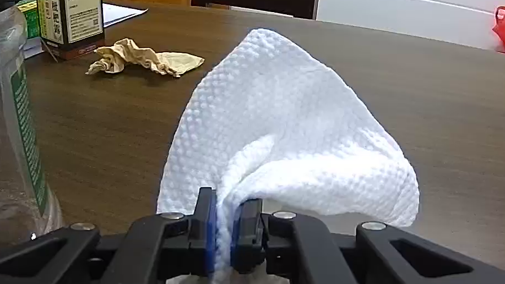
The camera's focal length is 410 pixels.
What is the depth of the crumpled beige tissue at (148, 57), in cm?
46.8
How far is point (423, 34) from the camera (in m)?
1.83
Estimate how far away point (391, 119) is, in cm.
37.1
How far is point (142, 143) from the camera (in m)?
0.32
